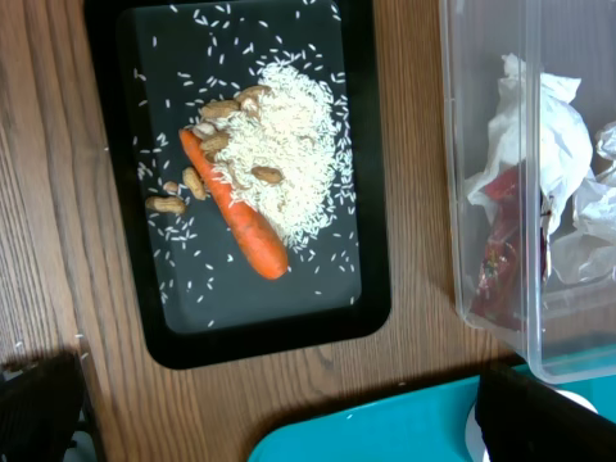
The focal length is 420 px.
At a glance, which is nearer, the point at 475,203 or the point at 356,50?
the point at 356,50

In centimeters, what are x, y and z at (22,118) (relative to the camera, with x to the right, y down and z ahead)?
(-19.9, -7.9, 27.7)

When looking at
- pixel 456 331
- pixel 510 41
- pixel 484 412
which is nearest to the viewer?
pixel 484 412

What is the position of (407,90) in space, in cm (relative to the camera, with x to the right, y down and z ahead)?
(7.9, -11.2, 33.9)

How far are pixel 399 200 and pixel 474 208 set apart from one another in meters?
0.061

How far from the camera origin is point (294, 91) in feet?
1.026

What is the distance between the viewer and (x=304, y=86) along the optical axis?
1.034ft

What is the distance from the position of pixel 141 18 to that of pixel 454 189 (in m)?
0.275

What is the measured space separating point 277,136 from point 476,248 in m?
0.190

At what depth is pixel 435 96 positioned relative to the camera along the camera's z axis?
0.345 m

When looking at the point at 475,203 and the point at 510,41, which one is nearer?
the point at 510,41

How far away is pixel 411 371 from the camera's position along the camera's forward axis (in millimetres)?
388

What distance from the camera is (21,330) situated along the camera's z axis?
302mm

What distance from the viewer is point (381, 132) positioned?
0.340m

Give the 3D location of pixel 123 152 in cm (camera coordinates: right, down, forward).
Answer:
(-13.4, -5.7, 29.4)

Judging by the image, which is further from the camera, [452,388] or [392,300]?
[452,388]

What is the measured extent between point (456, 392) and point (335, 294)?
159 mm

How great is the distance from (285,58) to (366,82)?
0.216 feet

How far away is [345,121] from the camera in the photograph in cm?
32.9

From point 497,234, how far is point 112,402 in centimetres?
33.8

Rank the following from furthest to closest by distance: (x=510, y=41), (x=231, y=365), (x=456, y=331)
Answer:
1. (x=456, y=331)
2. (x=231, y=365)
3. (x=510, y=41)

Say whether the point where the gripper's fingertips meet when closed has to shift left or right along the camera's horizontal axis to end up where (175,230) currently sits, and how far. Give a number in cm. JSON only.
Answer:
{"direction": "left", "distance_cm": 9.5}

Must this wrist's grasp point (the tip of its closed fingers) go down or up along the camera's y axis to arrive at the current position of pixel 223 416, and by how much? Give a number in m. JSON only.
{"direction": "down", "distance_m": 0.126}

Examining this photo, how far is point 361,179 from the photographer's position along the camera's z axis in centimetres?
34.1

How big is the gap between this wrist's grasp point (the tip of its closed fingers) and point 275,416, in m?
0.301

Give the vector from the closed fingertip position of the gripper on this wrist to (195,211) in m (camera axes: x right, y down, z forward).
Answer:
(-0.079, -0.049, 0.219)

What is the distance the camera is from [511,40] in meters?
0.309
